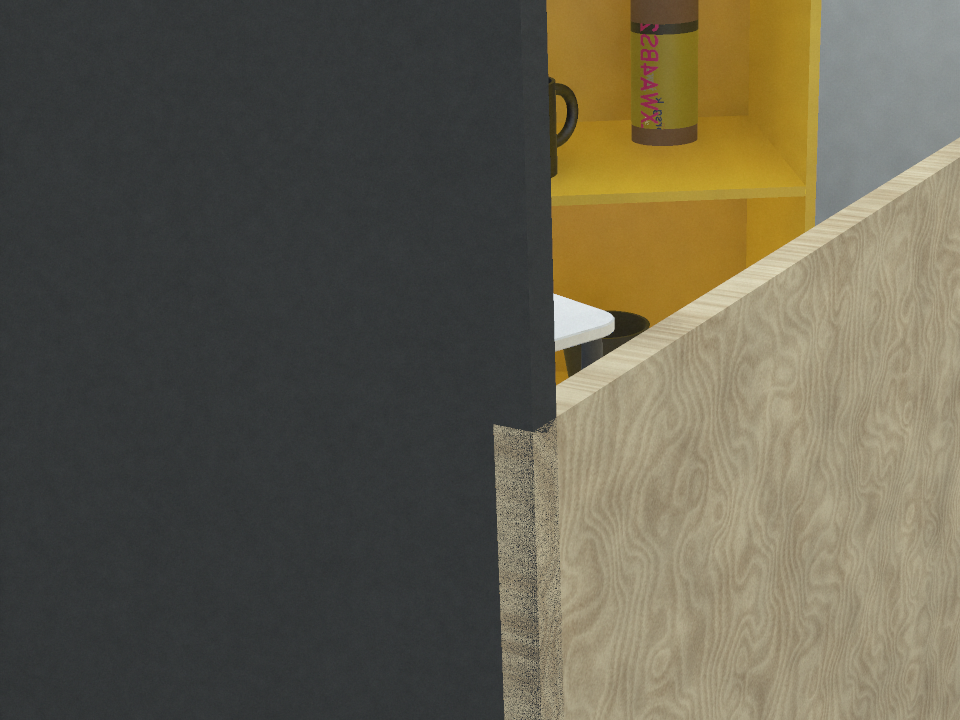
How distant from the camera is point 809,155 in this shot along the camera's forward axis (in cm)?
131.9

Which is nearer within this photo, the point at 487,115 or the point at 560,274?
the point at 487,115

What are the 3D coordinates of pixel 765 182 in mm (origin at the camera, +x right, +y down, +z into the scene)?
(227, -141, 1344)

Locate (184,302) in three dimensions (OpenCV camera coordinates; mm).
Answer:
(-142, -28, 813)

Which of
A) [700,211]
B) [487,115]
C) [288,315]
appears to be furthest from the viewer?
[700,211]

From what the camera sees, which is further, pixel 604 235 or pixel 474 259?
pixel 604 235

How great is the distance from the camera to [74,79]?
80.8 cm

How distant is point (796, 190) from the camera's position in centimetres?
132.8

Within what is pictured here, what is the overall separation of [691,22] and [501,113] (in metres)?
0.82

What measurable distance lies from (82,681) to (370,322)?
0.33 m

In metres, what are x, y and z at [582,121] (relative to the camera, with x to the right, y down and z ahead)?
(0.097, -0.225, 1.596)

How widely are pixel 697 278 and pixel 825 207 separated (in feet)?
8.25

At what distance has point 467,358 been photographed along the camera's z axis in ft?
2.39

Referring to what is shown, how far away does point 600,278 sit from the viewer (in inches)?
64.87

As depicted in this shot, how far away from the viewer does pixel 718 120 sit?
1.58 meters

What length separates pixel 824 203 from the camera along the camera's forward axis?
4065mm

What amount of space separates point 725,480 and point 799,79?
1.738 ft

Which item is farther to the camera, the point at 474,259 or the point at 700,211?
the point at 700,211

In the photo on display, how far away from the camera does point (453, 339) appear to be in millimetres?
730

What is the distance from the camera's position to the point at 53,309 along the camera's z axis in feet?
2.84

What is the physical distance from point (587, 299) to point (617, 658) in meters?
0.85

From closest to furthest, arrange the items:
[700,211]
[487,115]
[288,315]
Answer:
[487,115], [288,315], [700,211]

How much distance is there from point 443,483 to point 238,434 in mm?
120
